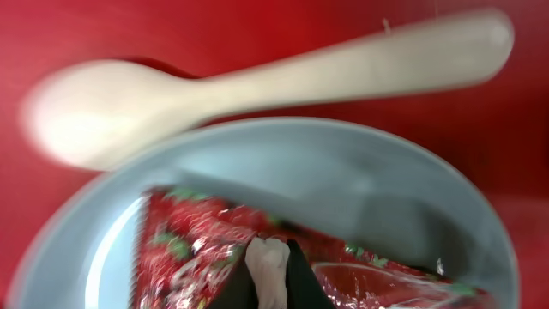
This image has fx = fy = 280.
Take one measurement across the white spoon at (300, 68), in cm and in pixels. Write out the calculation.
Physical size: about 16.7 cm
Edge pixels: (28, 131), (509, 20)
Size in pixels = sqrt((509 - 28)^2 + (131 - 20)^2) = 494 px
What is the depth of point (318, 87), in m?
0.091
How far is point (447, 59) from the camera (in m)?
0.097
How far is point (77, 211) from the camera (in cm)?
8.3
